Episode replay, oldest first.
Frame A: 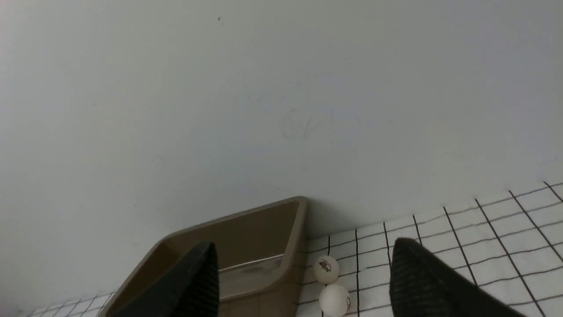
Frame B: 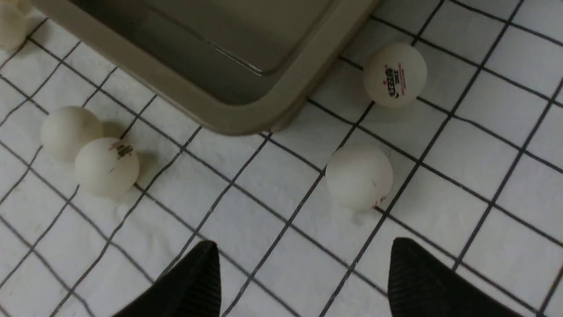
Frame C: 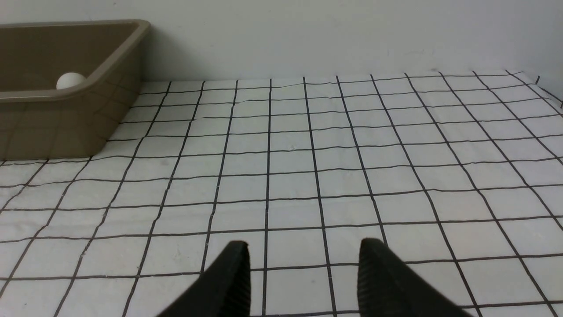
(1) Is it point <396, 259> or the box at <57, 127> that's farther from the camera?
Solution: The box at <57, 127>
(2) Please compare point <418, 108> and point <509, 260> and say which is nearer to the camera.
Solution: Point <509, 260>
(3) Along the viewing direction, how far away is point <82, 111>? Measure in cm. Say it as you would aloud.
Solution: Thirty-nine centimetres
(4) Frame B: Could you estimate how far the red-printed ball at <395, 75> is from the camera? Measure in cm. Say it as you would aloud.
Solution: Twenty-five centimetres
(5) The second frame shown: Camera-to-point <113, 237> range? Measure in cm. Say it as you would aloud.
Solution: Twenty-nine centimetres
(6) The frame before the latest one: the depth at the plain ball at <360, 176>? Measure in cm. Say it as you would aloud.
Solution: Twenty-four centimetres
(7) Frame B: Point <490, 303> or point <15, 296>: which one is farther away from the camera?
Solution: Point <15, 296>
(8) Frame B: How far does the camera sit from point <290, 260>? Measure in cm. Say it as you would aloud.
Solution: Twenty-six centimetres
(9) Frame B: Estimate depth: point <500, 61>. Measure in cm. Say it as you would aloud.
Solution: Twenty-eight centimetres
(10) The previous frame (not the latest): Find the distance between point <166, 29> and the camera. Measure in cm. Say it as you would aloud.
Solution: Thirty-three centimetres
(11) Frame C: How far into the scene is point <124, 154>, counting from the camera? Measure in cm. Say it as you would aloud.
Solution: Forty-four centimetres
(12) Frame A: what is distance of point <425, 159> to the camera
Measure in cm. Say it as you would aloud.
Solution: Sixty-one centimetres
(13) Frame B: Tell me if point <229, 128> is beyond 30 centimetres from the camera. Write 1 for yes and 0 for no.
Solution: 0
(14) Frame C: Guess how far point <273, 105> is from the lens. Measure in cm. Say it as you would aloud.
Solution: Fifty-three centimetres
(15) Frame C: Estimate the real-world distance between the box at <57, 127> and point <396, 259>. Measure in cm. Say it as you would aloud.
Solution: Thirty-nine centimetres
